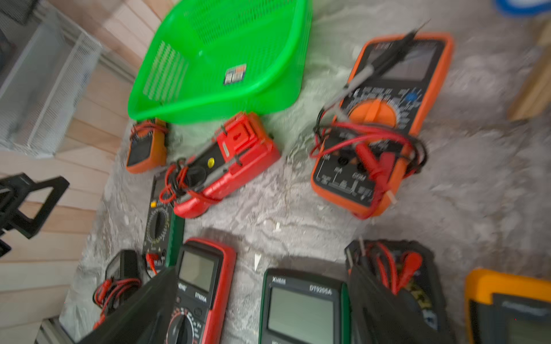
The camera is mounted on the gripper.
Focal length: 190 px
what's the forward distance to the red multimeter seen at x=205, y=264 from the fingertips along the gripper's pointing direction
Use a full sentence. In the pointing direction, the distance still to close between the jaws and the red multimeter seen at x=205, y=264 is 0.114 m.
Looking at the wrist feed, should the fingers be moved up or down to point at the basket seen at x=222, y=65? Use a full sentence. In the gripper's camera frame, the direction toward the basket is up.
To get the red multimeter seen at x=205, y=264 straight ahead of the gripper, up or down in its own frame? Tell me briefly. The gripper should go down.
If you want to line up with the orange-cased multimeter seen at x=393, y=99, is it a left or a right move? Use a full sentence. Compared with the jaws, the orange-cased multimeter seen at x=393, y=99 is off to the right.
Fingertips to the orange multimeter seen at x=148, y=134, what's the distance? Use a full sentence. The gap from the gripper tips to the orange multimeter seen at x=148, y=134 is around 0.447 m.
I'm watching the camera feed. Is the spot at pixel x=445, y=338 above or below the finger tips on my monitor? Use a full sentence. In the shot, the spot at pixel x=445, y=338 is below the finger tips.
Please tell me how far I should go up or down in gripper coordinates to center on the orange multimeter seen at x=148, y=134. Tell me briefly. It's 0.040 m down in the gripper's frame.
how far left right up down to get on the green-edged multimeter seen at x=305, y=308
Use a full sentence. Centering the claw on the green-edged multimeter seen at x=305, y=308 means moving it 0.039 m right and 0.108 m down.
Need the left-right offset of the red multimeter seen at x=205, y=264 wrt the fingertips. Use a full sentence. The left/right gap between the gripper fingers and the red multimeter seen at x=205, y=264 measures 0.080 m left.
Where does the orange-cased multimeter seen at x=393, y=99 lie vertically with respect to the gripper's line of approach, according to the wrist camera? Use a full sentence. Seen from the wrist camera, the orange-cased multimeter seen at x=393, y=99 sits off the gripper axis vertically, at 0.061 m up.
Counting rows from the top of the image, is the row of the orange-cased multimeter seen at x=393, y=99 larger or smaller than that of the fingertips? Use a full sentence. The row number is smaller for the orange-cased multimeter seen at x=393, y=99.
